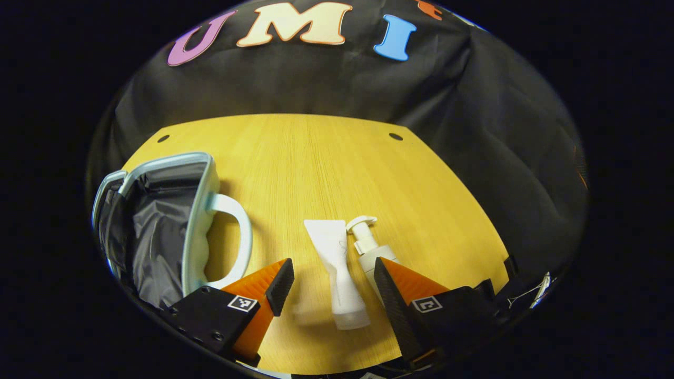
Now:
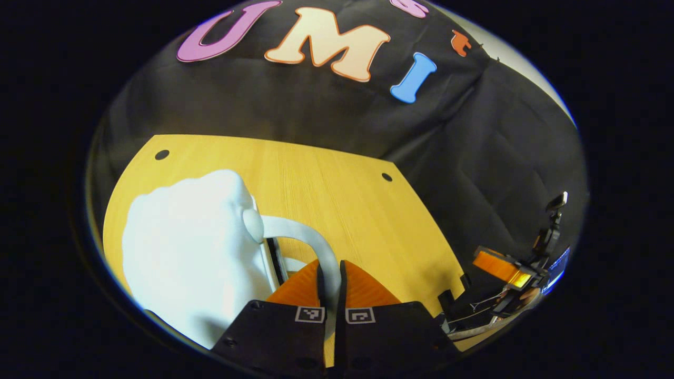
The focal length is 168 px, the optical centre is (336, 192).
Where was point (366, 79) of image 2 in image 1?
[341, 41]
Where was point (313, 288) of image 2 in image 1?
on the gripper
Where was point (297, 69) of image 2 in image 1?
[270, 48]
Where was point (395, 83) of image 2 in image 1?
[376, 43]
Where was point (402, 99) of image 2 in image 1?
[391, 57]
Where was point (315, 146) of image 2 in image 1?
[311, 115]
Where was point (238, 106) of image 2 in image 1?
[227, 89]
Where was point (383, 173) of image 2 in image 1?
[391, 133]
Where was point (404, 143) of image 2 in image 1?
[414, 106]
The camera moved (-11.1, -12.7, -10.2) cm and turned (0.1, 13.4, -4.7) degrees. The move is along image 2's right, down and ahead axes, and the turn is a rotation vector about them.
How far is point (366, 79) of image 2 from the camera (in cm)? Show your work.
Same point in image 1: (341, 41)
Lens distortion: too large to triangulate
Estimated depth ≈ 42.9 cm
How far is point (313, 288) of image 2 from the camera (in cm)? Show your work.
Same point in image 1: it moves with the camera, so can't triangulate
Estimated depth ≈ 8.8 cm
